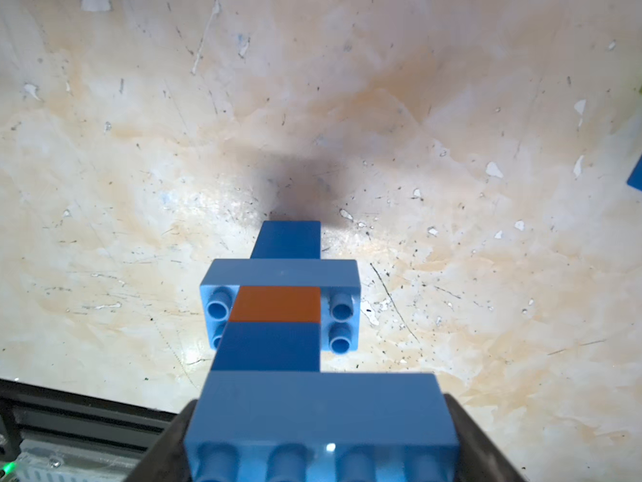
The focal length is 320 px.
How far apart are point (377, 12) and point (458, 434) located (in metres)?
0.15

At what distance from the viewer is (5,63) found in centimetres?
14.9

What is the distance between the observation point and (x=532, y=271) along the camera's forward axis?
192 mm

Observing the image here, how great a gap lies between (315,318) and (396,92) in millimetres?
104

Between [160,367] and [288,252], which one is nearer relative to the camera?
[288,252]

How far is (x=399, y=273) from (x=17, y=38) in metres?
0.22

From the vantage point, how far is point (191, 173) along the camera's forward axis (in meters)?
0.17

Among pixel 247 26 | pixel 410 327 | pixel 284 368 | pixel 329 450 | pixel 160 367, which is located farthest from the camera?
pixel 160 367

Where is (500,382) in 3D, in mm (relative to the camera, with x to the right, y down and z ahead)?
(128, 93, 235)

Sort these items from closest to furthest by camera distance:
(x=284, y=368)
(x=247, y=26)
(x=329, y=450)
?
(x=329, y=450), (x=284, y=368), (x=247, y=26)

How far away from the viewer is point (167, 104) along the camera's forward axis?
155mm

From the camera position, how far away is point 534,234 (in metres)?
0.18

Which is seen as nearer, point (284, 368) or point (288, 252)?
point (284, 368)

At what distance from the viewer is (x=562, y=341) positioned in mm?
216

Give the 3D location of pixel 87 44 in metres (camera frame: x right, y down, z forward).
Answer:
(-0.107, -0.084, 0.144)

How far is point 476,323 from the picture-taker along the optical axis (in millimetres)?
211

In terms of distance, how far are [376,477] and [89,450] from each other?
1.057 feet

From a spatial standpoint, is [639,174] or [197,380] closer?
[639,174]

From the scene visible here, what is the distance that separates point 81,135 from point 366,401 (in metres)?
0.18

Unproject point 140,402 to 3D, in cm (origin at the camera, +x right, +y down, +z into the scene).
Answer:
(-14.3, 11.9, 25.8)

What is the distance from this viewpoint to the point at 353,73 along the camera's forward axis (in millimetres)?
147

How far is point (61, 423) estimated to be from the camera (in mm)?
272

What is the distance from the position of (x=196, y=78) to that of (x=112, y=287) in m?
0.14
